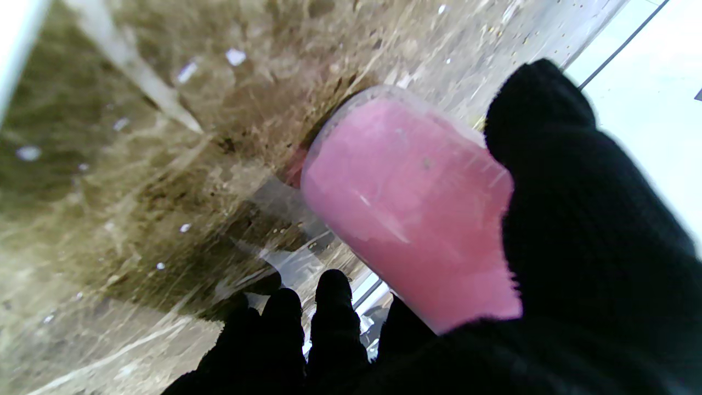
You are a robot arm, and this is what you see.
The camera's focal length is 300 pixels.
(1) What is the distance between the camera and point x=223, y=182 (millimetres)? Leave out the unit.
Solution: 88
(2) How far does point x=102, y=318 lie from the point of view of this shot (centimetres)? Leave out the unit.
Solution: 8.9
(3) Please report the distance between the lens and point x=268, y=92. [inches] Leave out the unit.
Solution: 3.1
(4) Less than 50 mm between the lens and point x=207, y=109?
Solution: No
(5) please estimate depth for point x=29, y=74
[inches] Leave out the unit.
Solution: 1.7
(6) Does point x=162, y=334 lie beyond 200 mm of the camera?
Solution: No
